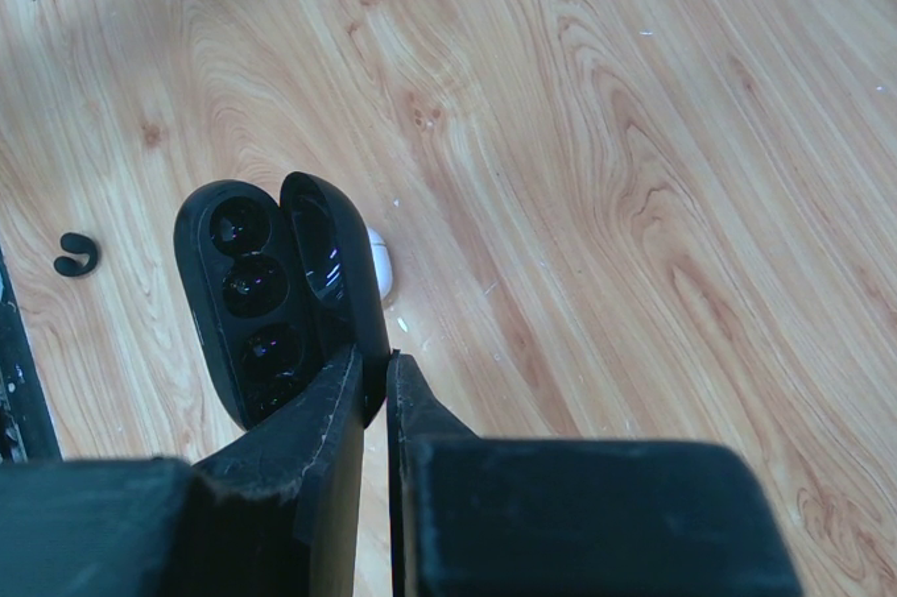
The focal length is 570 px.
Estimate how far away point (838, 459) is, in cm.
27.7
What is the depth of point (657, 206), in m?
0.308
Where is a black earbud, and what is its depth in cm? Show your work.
Location: (77, 244)
Opposite edges: (72, 276), (82, 235)
Size in the image = √((82 - 72)² + (276 - 235)²) = 42 px
Physical size ≈ 2.5 cm
Distance from the camera = focal length × physical size / size in the image = 570 × 2.5 / 42 = 33.9 cm
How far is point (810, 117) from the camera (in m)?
0.306
